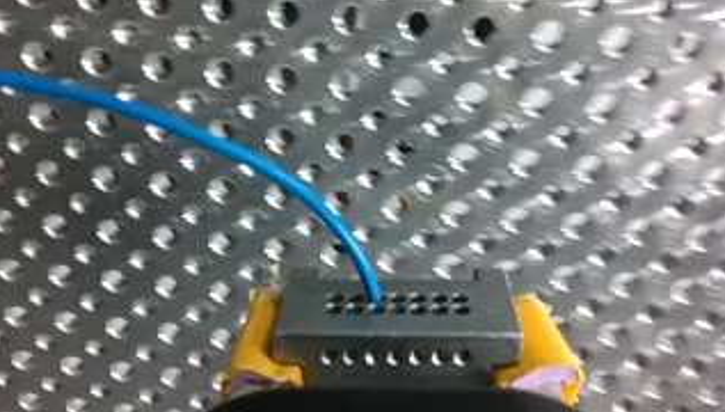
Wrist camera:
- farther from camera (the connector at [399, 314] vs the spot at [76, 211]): spot at [76, 211]
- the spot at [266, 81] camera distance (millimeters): 220
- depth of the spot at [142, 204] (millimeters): 244
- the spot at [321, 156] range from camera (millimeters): 227
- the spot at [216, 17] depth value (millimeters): 215
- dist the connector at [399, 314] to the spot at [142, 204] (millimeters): 153
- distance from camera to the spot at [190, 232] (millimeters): 244
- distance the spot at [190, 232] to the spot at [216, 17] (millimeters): 75
